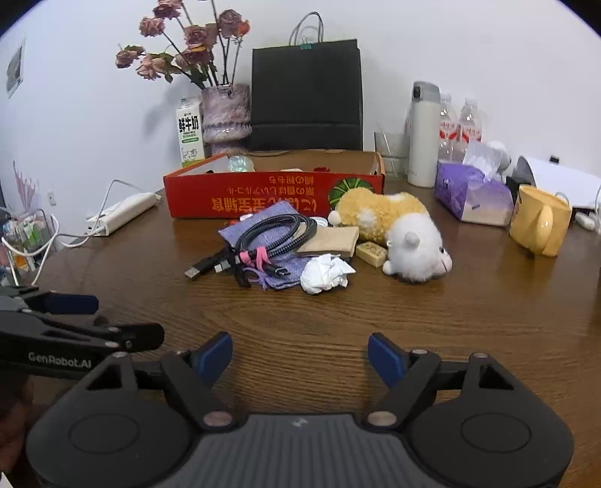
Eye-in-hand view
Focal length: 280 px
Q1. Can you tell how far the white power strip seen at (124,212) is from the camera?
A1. It's about 407 millimetres away.

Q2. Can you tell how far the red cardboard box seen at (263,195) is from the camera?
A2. It's about 358 millimetres away.

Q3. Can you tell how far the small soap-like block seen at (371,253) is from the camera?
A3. It's about 273 millimetres away.

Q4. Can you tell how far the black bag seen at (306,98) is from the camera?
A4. It's about 521 millimetres away.

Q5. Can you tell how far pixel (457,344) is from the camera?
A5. It's about 176 millimetres away.

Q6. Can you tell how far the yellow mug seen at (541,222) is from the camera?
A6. It's about 243 millimetres away.

